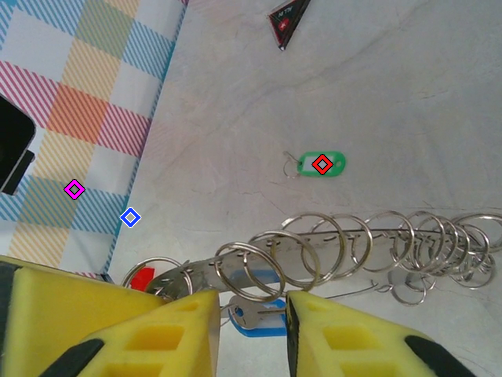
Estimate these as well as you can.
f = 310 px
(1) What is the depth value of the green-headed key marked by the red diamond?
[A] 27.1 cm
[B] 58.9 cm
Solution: [A]
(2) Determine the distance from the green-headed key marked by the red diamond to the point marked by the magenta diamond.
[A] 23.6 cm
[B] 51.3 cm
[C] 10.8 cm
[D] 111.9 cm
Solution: [B]
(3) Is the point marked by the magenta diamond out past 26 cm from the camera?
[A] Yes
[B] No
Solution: [A]
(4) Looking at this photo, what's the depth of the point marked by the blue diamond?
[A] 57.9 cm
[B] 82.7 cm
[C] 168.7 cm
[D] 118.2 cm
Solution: [A]
